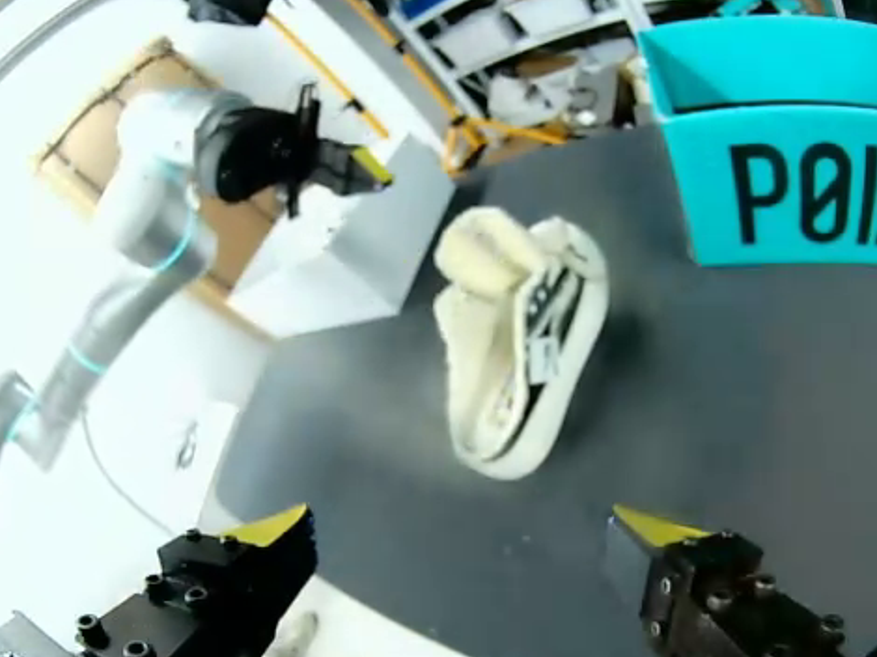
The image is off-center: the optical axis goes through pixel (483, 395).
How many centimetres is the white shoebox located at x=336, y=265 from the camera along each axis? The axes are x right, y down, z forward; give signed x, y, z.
(-15.9, -14.1, 47.3)

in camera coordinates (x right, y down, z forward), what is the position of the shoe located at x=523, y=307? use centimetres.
(4.4, -5.0, 27.9)

